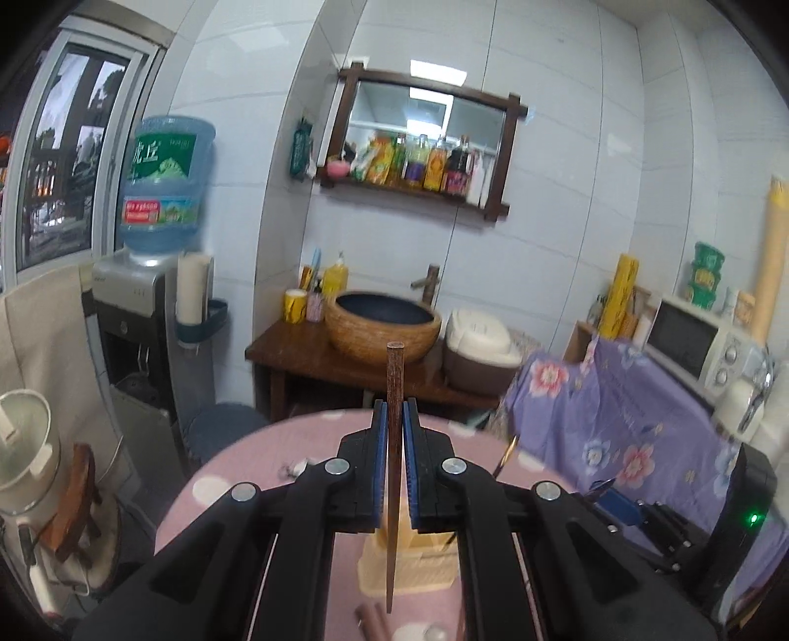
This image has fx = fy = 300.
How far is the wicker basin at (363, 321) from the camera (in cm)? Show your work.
Real span ≈ 35.1 cm
Opposite edges: (325, 317), (435, 341)
Span in the image = sqrt((435 - 325)^2 + (341 - 317)^2) = 113 px
Distance = focal length * real span / span in the image = 300 * 35.1 / 113 = 93.2 cm
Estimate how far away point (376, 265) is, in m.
1.222
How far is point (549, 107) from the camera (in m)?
0.930
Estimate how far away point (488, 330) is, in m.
0.855
